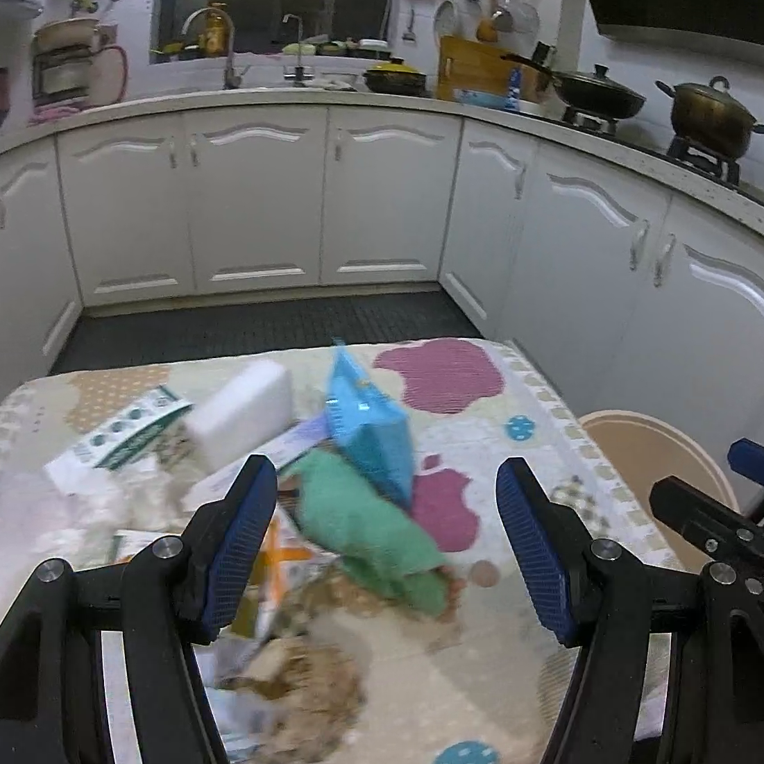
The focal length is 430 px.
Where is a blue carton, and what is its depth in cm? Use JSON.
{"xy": [368, 437], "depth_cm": 25.6}
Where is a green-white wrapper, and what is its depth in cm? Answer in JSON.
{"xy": [128, 434], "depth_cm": 25.4}
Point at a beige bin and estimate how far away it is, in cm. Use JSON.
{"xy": [656, 458], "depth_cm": 50.5}
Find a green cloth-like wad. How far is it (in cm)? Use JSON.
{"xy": [371, 527], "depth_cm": 22.1}
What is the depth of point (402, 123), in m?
1.26
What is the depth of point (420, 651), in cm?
20.9
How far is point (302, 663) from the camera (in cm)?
16.5
